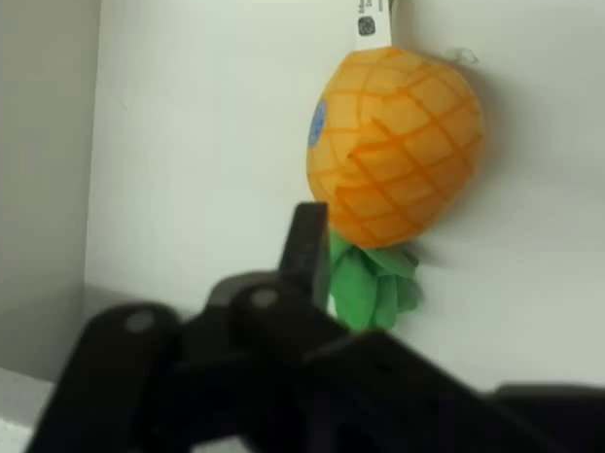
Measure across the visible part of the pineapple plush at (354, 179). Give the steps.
Real size ≈ 7.0 cm
Opposite edges: (306, 162), (442, 212)
Size in pixels = √((442 − 306)² + (212 − 162)²) = 145 px
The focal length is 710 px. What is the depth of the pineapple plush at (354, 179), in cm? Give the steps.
Distance = focal length × real size / size in pixels = 710 × 7.0 / 145 = 34.3 cm
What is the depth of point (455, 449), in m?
0.077
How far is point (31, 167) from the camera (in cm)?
38.0
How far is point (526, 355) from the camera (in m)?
0.406
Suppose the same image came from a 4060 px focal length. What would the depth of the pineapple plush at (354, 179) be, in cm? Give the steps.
Distance = focal length × real size / size in pixels = 4060 × 7.0 / 145 = 196.0 cm
